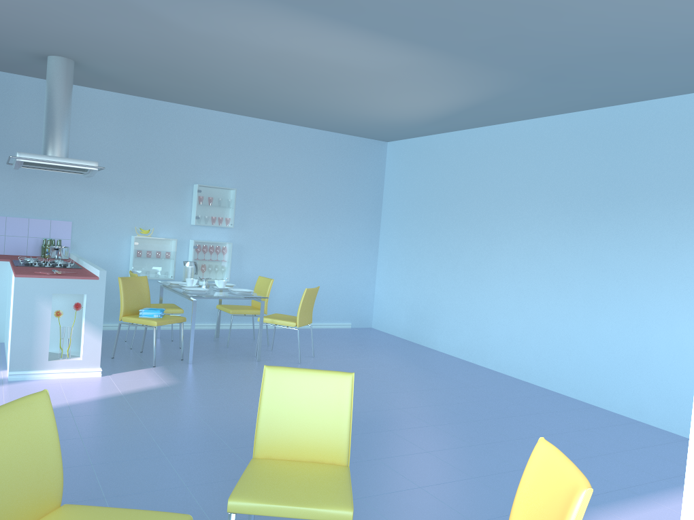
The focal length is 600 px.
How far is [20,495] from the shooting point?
1565 mm

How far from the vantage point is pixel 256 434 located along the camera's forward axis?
87.6 inches

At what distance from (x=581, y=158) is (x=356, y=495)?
378 cm

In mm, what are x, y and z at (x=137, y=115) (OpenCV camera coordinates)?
(-2232, -1534, 6413)

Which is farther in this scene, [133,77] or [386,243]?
[386,243]

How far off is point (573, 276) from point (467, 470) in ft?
8.27

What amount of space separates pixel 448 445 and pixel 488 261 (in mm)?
2865

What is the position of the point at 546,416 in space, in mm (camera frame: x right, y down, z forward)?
(1475, 1160, 4474)

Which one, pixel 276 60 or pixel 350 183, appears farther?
pixel 350 183

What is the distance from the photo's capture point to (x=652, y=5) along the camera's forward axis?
3043mm

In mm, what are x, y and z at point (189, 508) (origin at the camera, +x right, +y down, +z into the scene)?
(-670, 1059, 2565)

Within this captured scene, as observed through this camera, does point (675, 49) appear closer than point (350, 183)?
Yes

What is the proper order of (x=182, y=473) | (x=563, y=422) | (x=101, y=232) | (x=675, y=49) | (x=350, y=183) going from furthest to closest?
(x=350, y=183) > (x=101, y=232) > (x=563, y=422) > (x=675, y=49) > (x=182, y=473)

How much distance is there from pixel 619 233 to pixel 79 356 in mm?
4337

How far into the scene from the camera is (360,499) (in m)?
2.80

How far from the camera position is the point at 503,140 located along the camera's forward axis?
619 cm

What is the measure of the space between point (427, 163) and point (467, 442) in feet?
13.7

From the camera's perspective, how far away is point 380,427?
3.88 meters

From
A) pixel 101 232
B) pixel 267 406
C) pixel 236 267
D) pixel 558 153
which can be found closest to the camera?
pixel 267 406

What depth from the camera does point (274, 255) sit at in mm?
7342

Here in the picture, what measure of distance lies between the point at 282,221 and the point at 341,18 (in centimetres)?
396

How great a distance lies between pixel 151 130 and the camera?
6498 millimetres

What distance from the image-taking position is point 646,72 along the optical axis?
13.6ft
